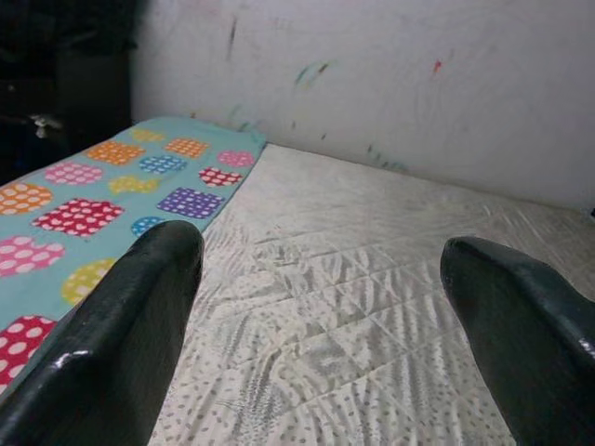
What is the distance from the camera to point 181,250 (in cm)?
8.6

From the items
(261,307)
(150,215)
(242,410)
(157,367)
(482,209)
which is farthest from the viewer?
(482,209)

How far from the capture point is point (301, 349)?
584mm

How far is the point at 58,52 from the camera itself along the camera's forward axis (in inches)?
41.85

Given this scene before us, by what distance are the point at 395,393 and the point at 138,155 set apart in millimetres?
922

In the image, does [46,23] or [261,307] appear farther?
[46,23]

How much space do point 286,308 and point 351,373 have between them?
15.9cm

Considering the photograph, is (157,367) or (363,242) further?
(363,242)

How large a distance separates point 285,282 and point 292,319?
9.8 cm

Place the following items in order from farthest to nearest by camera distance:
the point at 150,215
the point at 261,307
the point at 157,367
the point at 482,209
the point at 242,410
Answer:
the point at 482,209, the point at 150,215, the point at 261,307, the point at 242,410, the point at 157,367

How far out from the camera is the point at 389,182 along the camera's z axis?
1289 mm

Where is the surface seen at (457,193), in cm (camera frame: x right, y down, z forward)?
(54.0, -9.8, 131.3)

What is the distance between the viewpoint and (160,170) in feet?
3.397

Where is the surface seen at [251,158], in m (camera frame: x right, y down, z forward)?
(-0.161, -0.206, 1.232)

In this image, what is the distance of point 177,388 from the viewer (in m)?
0.490

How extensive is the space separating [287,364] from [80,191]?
64.7 cm

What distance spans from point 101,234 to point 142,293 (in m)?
0.775

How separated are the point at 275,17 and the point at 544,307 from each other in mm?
1401

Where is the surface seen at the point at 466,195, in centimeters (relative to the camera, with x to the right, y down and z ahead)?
(56.7, -9.1, 130.8)

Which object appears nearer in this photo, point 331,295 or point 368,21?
point 331,295

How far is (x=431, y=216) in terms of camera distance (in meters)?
1.103

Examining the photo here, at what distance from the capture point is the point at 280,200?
3.368 feet

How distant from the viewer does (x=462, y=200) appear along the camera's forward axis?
1.267 meters
